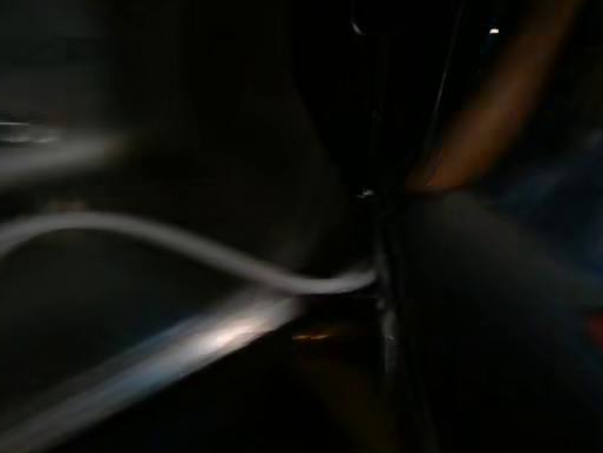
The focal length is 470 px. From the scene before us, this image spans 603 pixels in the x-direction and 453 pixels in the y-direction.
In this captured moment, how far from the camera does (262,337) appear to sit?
351 millimetres

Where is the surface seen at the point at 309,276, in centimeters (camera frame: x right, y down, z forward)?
(0.7, 3.7, 34.7)

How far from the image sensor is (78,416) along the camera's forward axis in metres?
0.28

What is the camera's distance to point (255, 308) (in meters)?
0.34

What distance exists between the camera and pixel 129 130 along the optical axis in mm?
400

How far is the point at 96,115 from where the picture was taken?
38.9cm

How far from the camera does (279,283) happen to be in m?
0.34

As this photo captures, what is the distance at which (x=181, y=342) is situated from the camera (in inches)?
12.47

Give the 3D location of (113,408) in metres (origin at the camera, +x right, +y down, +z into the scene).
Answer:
(-0.119, 0.116, 0.296)

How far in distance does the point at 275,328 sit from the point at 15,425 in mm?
171

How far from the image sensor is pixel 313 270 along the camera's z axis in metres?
0.35

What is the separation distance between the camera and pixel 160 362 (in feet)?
1.02

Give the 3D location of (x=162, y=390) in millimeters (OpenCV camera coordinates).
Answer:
(-93, 110, 313)

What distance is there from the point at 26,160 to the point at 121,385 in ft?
0.64
